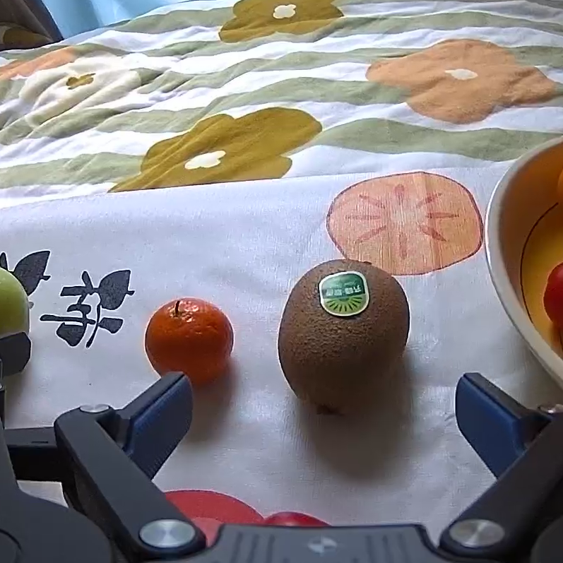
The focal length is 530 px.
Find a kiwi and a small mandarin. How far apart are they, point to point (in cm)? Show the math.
Kiwi: at (343, 333), depth: about 18.5 cm
Small mandarin: at (188, 339), depth: about 20.3 cm
Gap in the image plane: about 6.1 cm
Depth gap = 20.3 - 18.5 = 1.8 cm
Straight-line distance = sqrt(gap in the image plane^2 + depth gap^2) = sqrt(6.1^2 + 1.8^2) = 6.4 cm
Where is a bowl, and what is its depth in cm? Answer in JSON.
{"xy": [508, 245], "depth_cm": 21.9}
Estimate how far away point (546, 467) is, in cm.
7.2
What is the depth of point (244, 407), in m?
0.21
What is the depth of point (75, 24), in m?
1.42
